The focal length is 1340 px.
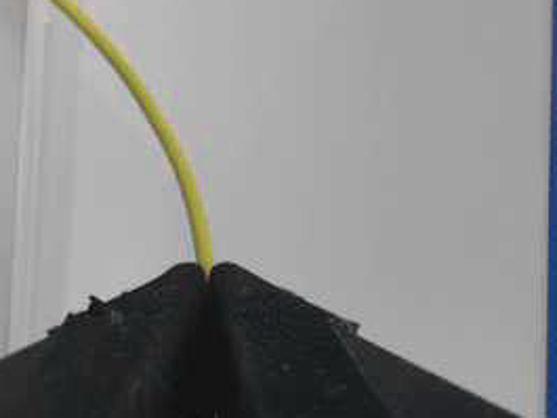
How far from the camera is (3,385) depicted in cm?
9.6

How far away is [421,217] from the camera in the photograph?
0.22 metres

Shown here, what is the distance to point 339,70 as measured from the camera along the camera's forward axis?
0.720 ft

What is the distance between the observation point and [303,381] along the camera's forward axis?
0.10 m

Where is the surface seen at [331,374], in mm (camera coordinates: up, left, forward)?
(-13, -4, 105)

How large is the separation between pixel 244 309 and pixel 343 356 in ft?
0.07

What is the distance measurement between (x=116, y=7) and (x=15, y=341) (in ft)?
0.19

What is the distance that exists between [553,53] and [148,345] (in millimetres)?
131

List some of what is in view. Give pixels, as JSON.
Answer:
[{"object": "solder", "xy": [110, 49]}]

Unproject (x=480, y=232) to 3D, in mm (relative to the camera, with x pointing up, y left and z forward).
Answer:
(-4, -33, 220)

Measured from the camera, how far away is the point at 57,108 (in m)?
0.21

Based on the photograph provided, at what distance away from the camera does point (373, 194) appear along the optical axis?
219 mm

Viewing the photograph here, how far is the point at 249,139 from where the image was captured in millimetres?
218

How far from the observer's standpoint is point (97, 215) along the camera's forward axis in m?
0.21

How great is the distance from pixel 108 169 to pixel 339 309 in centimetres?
4.4
